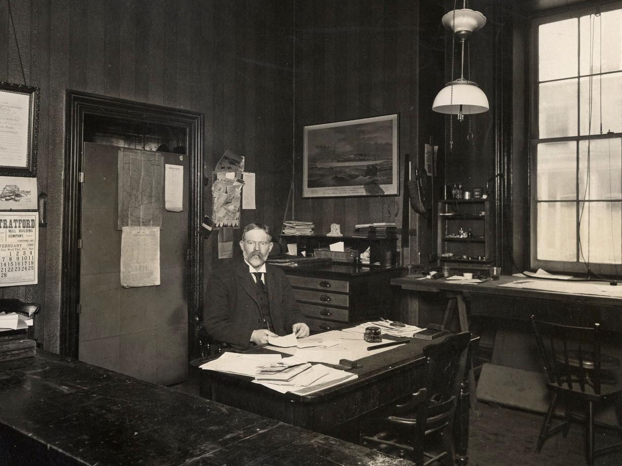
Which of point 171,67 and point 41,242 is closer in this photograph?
point 41,242

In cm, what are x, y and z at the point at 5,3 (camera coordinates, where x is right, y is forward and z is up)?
(-208, 357, 156)

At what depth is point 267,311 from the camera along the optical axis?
349cm

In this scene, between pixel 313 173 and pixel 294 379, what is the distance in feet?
12.8

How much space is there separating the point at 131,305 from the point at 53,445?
3.22 meters

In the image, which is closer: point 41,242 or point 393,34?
point 41,242

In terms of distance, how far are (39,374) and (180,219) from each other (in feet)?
9.80

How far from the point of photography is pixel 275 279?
3542mm

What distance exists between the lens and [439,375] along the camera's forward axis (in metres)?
2.65

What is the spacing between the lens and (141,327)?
14.8ft

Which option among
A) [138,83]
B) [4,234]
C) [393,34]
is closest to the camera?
[4,234]

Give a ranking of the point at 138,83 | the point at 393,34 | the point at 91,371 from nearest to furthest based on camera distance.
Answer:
the point at 91,371 → the point at 138,83 → the point at 393,34

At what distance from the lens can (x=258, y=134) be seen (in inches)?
221

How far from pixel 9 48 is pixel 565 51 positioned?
461 centimetres

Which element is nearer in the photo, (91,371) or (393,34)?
(91,371)

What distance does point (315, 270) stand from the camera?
480cm

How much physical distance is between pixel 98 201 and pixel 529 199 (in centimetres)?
385

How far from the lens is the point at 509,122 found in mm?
4999

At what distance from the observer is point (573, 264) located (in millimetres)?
4834

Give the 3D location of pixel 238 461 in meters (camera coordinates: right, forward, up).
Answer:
(-0.17, 1.28, -0.55)

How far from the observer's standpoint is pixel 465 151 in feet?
17.3

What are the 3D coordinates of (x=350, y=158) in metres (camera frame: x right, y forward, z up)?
(0.41, 5.58, 0.78)

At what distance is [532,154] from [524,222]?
649 mm
